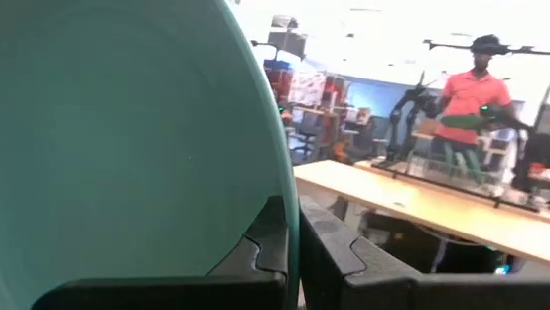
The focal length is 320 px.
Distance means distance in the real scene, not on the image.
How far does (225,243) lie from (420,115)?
2.748 meters

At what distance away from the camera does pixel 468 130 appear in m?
2.438

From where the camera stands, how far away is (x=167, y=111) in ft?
0.434

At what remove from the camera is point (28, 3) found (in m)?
0.129

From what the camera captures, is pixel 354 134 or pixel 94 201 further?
pixel 354 134

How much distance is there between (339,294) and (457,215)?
1805mm

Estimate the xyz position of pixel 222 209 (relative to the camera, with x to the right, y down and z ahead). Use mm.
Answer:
(-21, 22, 129)

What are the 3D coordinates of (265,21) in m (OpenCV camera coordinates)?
(-0.136, -1.911, 4.604)

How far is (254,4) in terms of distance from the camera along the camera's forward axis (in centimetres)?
456.6

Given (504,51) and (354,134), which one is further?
(354,134)

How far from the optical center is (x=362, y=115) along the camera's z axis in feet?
14.747

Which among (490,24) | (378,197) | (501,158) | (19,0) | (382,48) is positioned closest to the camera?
(19,0)

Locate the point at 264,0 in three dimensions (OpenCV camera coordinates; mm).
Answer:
(-148, -2178, 4531)

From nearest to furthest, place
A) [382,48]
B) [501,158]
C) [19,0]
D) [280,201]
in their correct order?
[280,201], [19,0], [501,158], [382,48]

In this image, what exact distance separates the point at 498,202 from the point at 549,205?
0.403m

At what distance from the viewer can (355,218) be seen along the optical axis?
209.3cm

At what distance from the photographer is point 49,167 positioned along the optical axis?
142mm

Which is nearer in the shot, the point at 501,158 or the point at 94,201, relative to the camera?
the point at 94,201

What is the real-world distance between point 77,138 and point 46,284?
0.069m

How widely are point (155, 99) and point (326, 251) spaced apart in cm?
9.7

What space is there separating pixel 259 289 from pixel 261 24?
4.970 m

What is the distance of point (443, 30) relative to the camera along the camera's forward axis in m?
3.752

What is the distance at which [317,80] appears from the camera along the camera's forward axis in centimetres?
465.8
